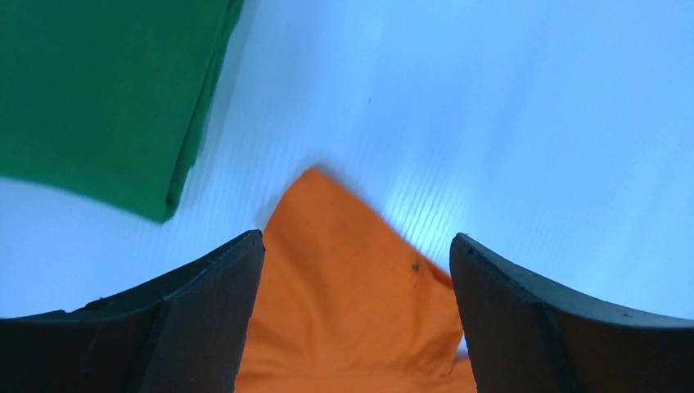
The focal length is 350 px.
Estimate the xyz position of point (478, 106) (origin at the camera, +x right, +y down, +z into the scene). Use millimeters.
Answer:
(83, -60, 233)

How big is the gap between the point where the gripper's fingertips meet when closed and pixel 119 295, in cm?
8.7

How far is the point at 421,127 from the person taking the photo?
23.2 centimetres

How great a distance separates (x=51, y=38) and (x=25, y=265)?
148 mm

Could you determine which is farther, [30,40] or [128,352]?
[30,40]

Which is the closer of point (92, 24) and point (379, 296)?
point (92, 24)

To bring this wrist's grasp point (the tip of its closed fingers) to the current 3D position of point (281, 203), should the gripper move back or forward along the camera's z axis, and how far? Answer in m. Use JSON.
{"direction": "forward", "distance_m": 0.083}

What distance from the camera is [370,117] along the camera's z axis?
22.7cm

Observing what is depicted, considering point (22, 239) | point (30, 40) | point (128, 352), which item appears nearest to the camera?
point (128, 352)

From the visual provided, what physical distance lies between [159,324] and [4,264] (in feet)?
0.781

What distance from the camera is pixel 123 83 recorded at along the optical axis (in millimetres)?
179

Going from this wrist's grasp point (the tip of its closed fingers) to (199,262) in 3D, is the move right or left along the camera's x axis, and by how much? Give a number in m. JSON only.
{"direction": "left", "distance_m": 0.047}

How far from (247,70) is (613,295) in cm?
32.1

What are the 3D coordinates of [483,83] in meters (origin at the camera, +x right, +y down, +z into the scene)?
(0.085, -0.074, 0.230)

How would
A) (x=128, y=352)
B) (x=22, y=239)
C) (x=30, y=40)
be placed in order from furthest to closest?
1. (x=22, y=239)
2. (x=30, y=40)
3. (x=128, y=352)

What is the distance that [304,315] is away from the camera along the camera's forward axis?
253mm

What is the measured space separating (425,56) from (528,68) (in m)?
0.071

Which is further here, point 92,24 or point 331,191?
point 331,191

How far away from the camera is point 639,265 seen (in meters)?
0.277

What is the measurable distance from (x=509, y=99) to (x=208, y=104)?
191 millimetres

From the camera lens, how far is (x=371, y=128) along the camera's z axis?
22.9 cm

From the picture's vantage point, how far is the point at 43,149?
0.594 ft

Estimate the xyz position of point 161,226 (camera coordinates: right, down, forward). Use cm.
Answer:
(-12.5, 1.9, 22.9)

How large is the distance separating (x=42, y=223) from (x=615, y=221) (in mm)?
398

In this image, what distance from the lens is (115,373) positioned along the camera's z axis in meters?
0.060

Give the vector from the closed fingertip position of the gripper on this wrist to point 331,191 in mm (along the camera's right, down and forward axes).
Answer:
(-14, -23, 85)

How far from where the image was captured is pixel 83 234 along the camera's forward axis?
22.5 cm
